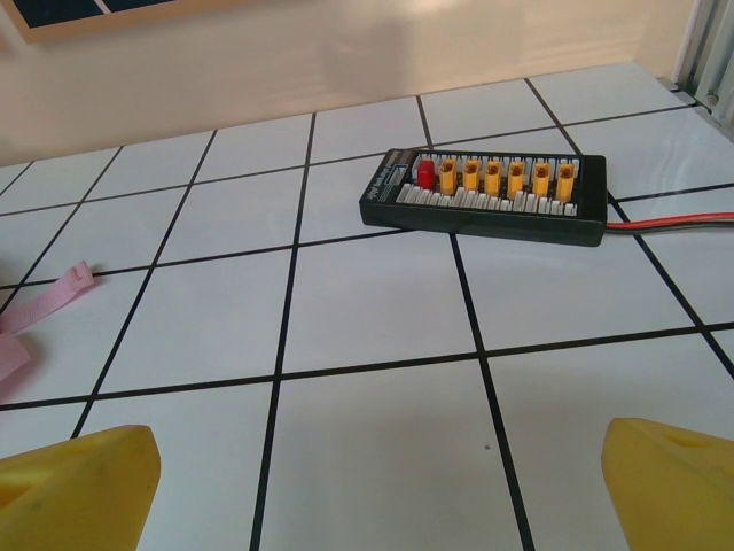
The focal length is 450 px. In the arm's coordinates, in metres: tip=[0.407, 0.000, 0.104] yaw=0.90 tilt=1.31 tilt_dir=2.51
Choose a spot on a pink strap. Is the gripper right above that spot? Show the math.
Pink strap: pixel (46, 293)
Going straight down, the gripper lands: below the image
Error right in the image: about -0.235 m
Error up in the image: about 0.174 m
Image right, in the arm's axes = (cos(yaw), sin(yaw)) = (cos(0.90), sin(0.90)) = (0.622, 0.783)
Image up, in the arm's axes = (-sin(yaw), cos(yaw)) = (-0.783, 0.622)
Move = error right * image right + error up * image up = -0.235 * (0.622, 0.783) + 0.174 * (-0.783, 0.622) = (-0.282, -0.076) m
Goal = tip + move = (0.407, 0.000) + (-0.282, -0.076) = (0.125, -0.076) m
Length of the move = sqrt((-0.282)^2 + (-0.076)^2) = 0.292 m
Lined up (within 0.02 m)? 0.292 >= 0.02, so no
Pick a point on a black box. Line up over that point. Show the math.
Black box: pixel (487, 194)
Going straight down, the gripper lands: below the image
Error right in the image: about 0.061 m
Error up in the image: about 0.192 m
Image right, in the arm's axes = (cos(yaw), sin(yaw)) = (cos(0.90), sin(0.90)) = (0.622, 0.783)
Image up, in the arm's axes = (-sin(yaw), cos(yaw)) = (-0.783, 0.622)
Move = error right * image right + error up * image up = 0.061 * (0.622, 0.783) + 0.192 * (-0.783, 0.622) = (-0.112, 0.167) m
Goal = tip + move = (0.407, 0.000) + (-0.112, 0.167) = (0.295, 0.167) m
Length of the move = sqrt((-0.112)^2 + 0.167^2) = 0.201 m
Already lined up (within 0.02 m)? 0.201 >= 0.02, so no
